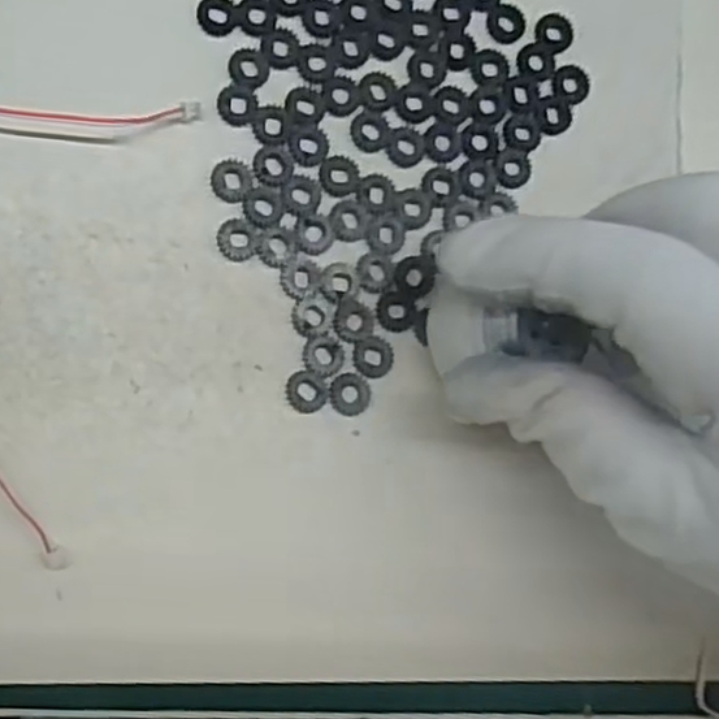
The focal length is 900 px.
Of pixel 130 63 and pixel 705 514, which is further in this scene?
pixel 130 63

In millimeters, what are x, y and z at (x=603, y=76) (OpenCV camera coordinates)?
(63, -77, 263)

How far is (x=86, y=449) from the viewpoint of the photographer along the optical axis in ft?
0.677

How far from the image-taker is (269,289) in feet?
0.748

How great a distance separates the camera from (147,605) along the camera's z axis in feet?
0.695

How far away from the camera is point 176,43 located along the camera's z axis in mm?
225

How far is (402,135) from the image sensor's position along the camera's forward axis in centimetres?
24.2

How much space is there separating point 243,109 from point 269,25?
0.078 feet

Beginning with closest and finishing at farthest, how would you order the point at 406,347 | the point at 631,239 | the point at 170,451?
the point at 631,239, the point at 170,451, the point at 406,347

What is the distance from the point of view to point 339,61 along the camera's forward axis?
23.8 centimetres

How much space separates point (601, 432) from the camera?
0.204 metres

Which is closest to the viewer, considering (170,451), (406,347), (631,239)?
(631,239)

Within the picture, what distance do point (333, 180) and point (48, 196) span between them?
7.2 centimetres

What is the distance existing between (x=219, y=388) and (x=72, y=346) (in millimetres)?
37

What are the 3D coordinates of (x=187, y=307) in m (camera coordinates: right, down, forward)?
(-0.043, -0.013, 0.221)

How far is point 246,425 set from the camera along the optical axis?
0.220 meters

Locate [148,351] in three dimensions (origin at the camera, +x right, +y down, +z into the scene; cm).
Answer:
(-5.2, -0.2, 21.5)

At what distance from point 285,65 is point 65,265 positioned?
3.03 inches

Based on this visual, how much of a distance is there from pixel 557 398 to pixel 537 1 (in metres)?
0.116

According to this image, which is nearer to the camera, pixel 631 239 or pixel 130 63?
pixel 631 239

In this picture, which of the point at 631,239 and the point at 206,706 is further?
the point at 206,706

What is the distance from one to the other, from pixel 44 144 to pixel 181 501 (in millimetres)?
93

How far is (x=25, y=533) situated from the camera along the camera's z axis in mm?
199
